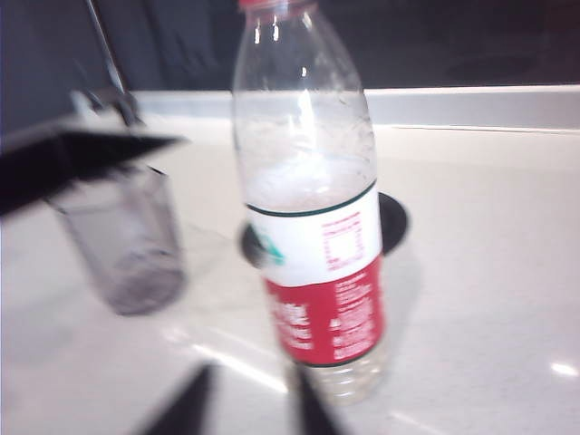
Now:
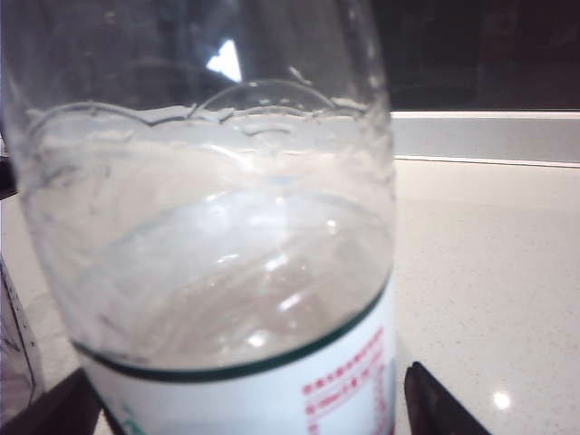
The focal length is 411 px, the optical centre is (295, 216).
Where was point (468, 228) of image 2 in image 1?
[490, 181]
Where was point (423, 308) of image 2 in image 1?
[440, 236]
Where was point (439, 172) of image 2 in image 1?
[479, 136]
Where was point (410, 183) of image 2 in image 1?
[451, 146]
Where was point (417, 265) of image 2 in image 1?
[442, 208]
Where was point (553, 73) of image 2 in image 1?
out of view
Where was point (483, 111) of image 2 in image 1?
[521, 81]
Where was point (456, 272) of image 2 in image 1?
[471, 213]
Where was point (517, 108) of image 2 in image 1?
[551, 77]
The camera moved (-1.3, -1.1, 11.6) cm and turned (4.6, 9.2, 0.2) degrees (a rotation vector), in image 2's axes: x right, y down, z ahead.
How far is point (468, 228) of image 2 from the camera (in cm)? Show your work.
Match in image 1: (490, 181)
Lens distortion: small
Corrected for the turn = (490, 181) rotated by (-4.6, -9.2, -0.2) degrees = (414, 215)
Parallax in x = 414 - 468 = -54 px
Pixels from centre = 414 - 295 = 119 px
Depth = (focal length * move right - pixels from centre * move ahead) / parallax = (411 * (-1.3) - 119 * 11.6) / (-54) = (-534.3 - 1380.4) / (-54) = -1914.7 / (-54) = 35.5 cm
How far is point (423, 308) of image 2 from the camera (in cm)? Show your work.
Match in image 1: (440, 236)
Lens distortion: small
Corrected for the turn = (440, 236) rotated by (-4.6, -9.2, -0.2) degrees = (370, 267)
Parallax in x = 370 - 423 = -53 px
Pixels from centre = 370 - 295 = 75 px
Depth = (focal length * move right - pixels from centre * move ahead) / parallax = (411 * (-1.3) - 75 * 11.6) / (-53) = (-534.3 - 870) / (-53) = -1404.3 / (-53) = 26.5 cm
